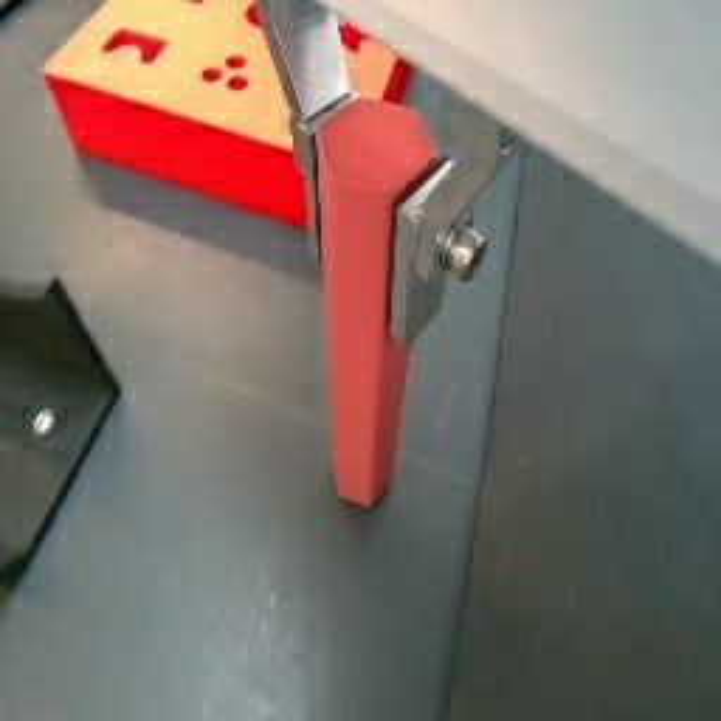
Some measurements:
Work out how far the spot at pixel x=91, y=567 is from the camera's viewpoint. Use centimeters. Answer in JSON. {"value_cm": 21.5}
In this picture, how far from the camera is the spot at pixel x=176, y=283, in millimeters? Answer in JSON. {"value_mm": 291}
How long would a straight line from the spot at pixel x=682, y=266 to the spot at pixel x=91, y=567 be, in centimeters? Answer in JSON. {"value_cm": 30.7}
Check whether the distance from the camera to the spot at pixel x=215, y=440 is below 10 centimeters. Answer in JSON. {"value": false}
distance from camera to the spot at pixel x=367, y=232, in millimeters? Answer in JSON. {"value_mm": 133}
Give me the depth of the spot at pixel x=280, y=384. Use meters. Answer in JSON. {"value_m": 0.263}
